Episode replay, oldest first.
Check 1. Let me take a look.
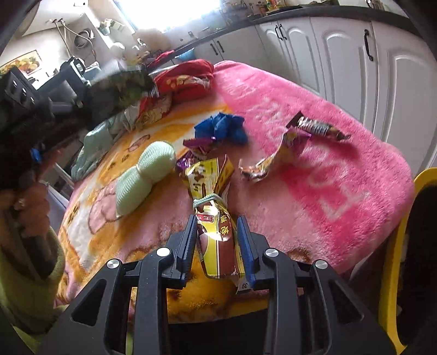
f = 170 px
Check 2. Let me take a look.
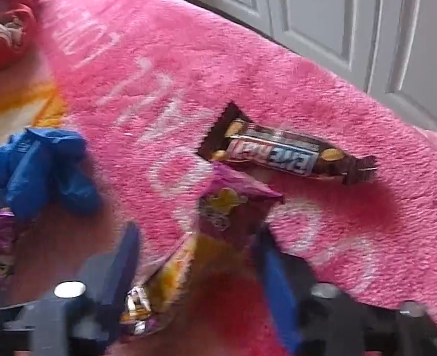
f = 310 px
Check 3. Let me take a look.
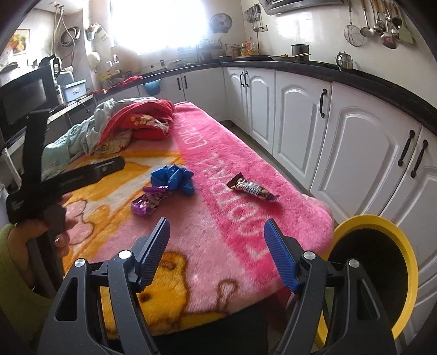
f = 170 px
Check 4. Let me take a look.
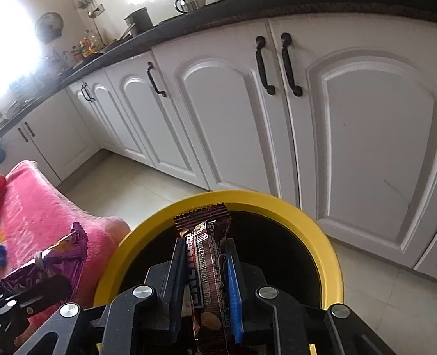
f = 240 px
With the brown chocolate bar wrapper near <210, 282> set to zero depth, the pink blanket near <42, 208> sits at 28 centimeters.
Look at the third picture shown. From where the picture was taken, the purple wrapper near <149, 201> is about 25 centimeters away.
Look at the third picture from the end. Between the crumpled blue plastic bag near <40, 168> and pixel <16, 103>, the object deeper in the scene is pixel <16, 103>.
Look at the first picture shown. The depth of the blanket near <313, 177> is 15 centimeters.
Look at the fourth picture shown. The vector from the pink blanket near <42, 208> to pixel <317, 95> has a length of 57 centimeters.
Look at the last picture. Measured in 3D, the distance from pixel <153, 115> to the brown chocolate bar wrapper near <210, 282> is 89 centimeters.
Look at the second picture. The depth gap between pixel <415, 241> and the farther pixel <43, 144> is 3 centimeters.
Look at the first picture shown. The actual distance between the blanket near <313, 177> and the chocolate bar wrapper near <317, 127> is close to 7 centimeters.
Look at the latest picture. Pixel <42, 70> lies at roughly 157 centimeters from the camera.
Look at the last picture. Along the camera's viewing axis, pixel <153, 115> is 89 centimeters out.
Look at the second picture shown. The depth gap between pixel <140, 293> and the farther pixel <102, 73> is 10 centimeters.
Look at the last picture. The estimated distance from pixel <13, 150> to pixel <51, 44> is 112 centimeters.
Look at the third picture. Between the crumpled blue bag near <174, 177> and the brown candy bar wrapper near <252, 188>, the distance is 12 centimeters.
